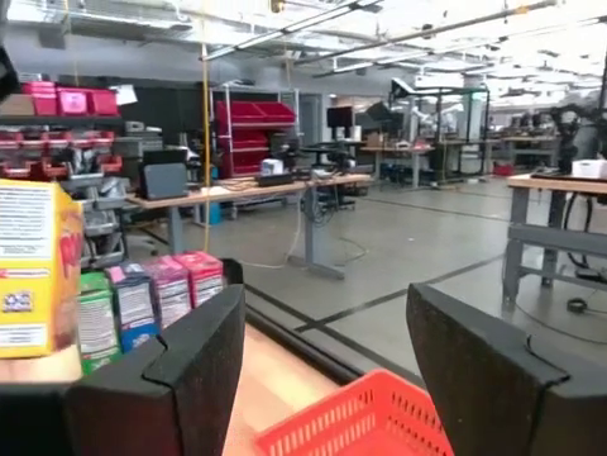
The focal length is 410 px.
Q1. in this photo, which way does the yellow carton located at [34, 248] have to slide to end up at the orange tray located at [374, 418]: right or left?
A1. Right

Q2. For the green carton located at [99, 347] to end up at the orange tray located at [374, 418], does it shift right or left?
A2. Right

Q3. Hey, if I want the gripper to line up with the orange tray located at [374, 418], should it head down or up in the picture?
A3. Down

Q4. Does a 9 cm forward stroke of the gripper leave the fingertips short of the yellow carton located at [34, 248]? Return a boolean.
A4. True

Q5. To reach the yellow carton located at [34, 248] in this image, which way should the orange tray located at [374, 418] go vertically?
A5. Up

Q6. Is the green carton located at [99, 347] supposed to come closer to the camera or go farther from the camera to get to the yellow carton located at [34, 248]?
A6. Closer

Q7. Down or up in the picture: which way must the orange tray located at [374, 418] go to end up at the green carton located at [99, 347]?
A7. Up

